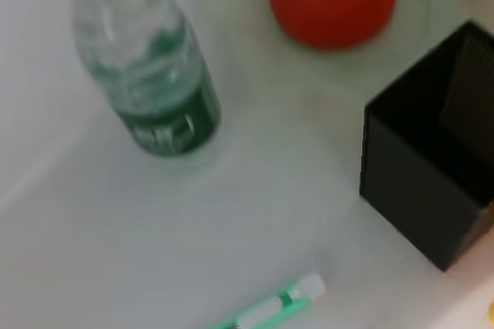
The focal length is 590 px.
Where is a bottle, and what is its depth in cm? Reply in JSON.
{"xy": [137, 46], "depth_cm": 27.7}
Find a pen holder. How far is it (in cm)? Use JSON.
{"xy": [462, 134], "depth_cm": 35.5}
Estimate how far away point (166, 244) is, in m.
0.366
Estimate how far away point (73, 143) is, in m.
0.403
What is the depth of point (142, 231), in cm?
37.1
